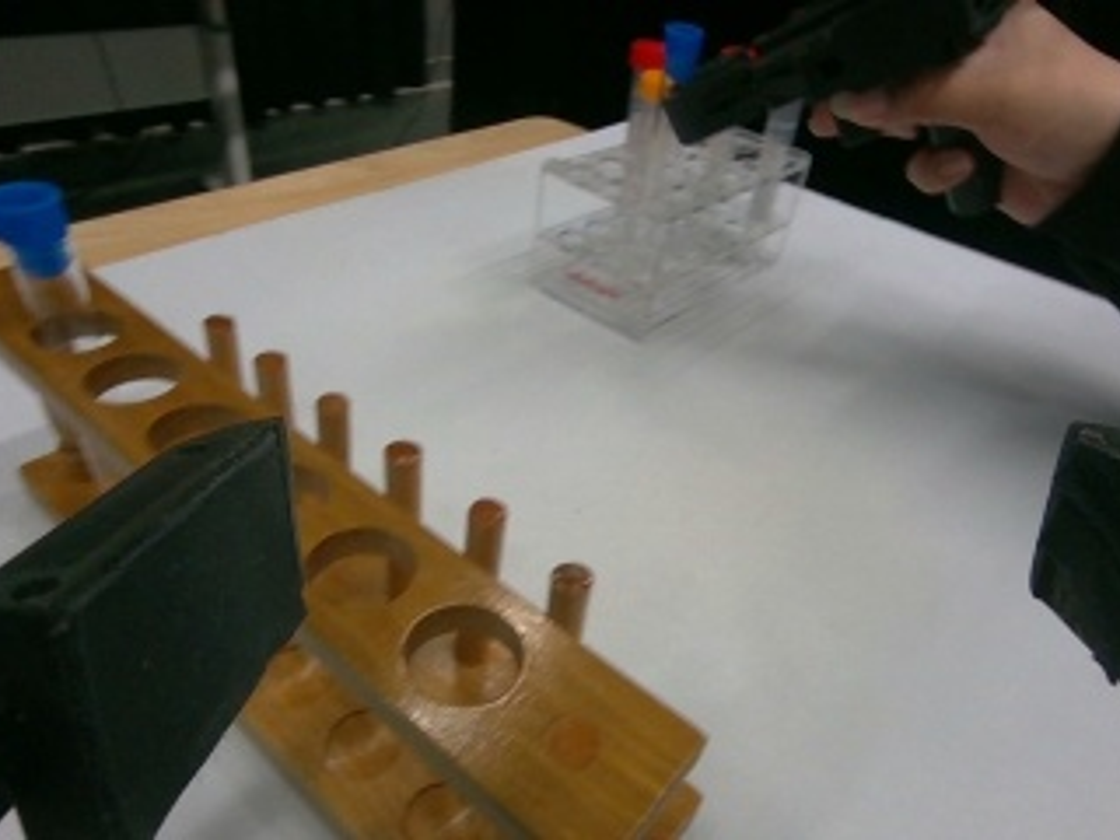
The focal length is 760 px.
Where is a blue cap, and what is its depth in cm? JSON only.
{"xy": [19, 204], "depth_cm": 18.8}
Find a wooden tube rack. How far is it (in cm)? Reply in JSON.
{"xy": [449, 722], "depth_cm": 13.3}
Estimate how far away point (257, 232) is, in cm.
44.4
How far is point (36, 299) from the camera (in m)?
0.199
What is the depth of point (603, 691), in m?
0.143
